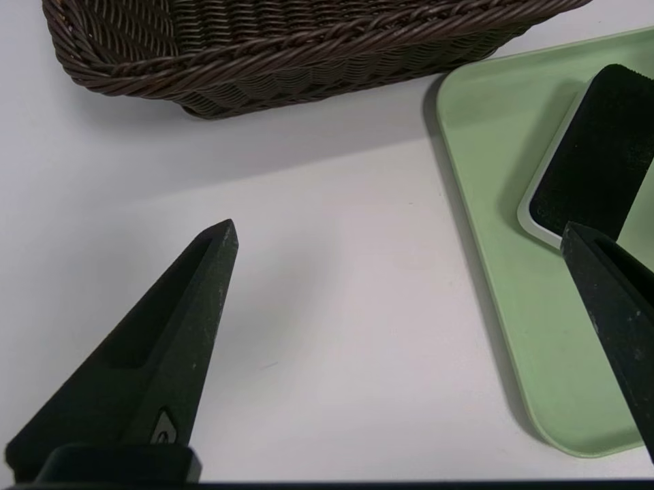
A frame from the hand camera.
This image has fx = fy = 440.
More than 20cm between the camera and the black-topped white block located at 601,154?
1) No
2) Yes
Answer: 2
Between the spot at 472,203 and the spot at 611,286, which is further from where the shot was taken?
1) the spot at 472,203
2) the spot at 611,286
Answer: 1
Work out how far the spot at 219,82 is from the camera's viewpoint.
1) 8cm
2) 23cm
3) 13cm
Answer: 2
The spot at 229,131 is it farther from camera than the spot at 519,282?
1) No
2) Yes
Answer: 2
